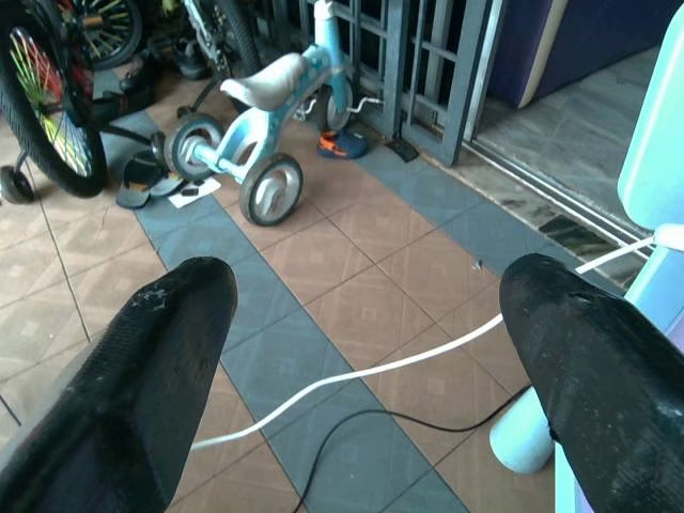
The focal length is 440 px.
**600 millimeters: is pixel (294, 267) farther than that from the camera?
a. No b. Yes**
b.

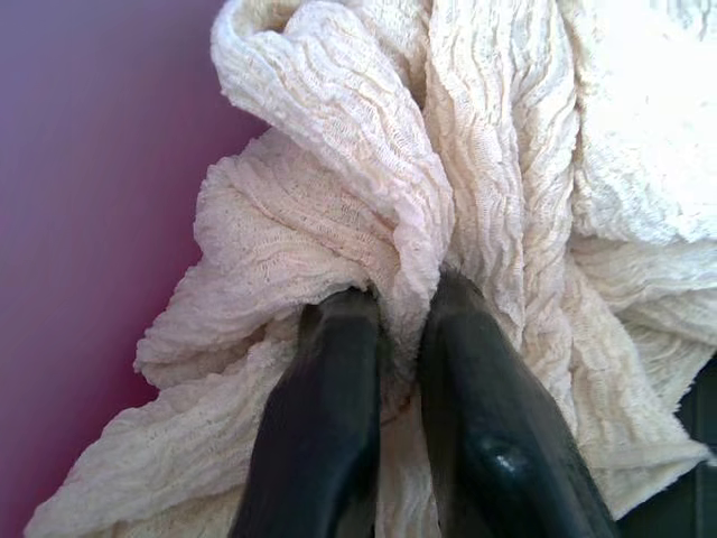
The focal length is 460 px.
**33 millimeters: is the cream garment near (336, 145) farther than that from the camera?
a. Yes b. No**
a.

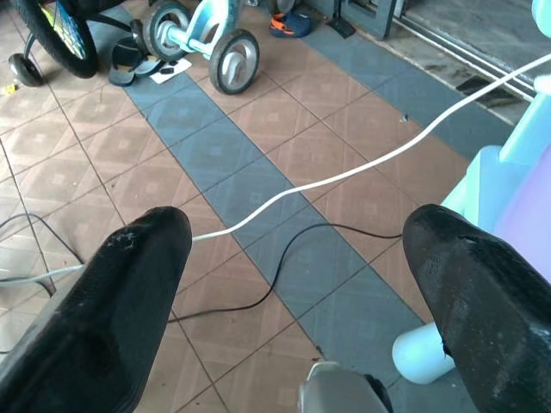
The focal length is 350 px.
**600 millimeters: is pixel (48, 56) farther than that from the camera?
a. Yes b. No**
a.

